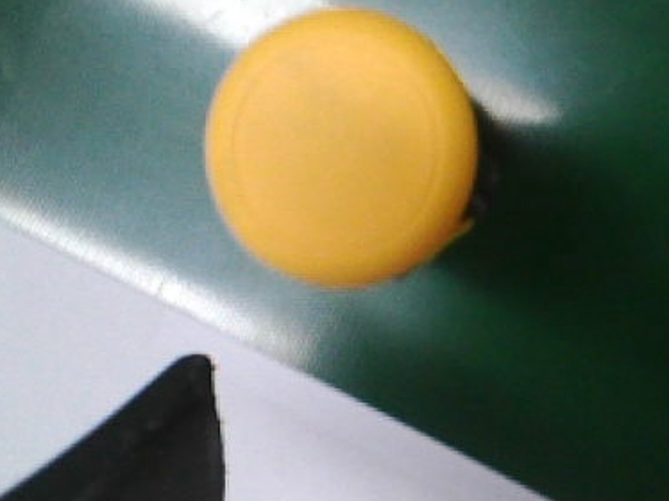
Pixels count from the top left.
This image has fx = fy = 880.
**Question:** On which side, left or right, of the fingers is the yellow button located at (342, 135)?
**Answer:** left

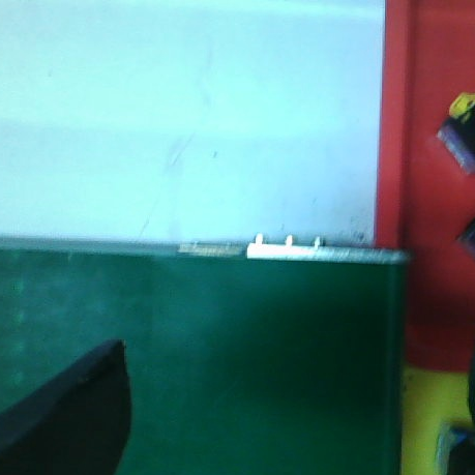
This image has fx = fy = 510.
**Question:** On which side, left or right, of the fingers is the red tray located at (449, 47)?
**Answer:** right

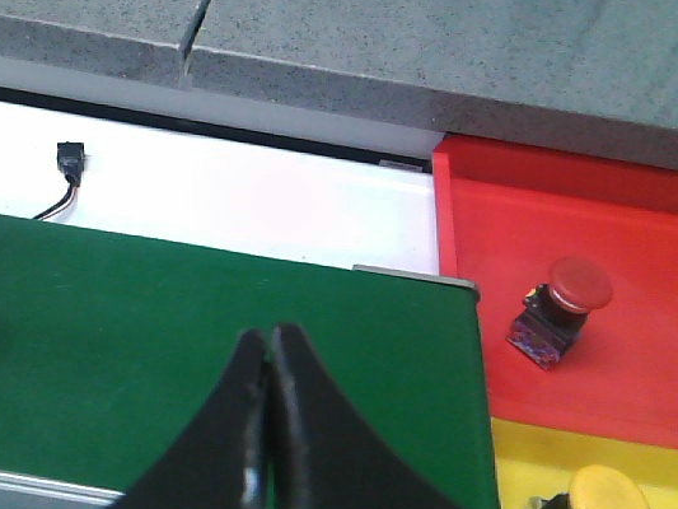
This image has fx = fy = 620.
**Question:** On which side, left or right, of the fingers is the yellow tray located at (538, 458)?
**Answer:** right

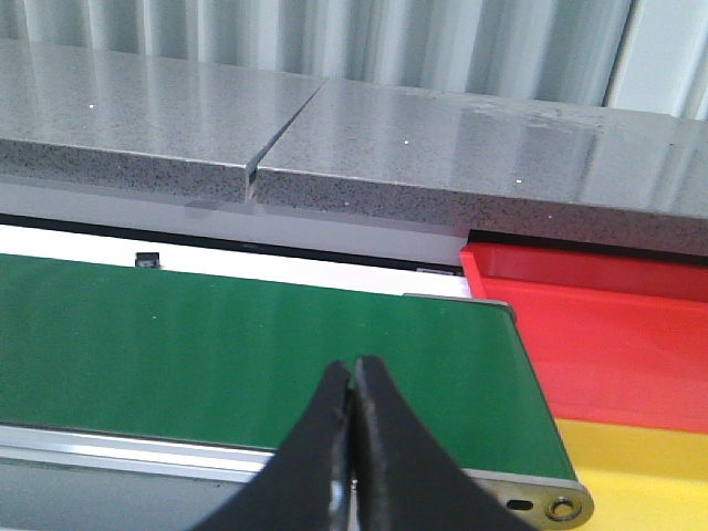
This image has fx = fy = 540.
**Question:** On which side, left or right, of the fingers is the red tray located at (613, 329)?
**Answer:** right

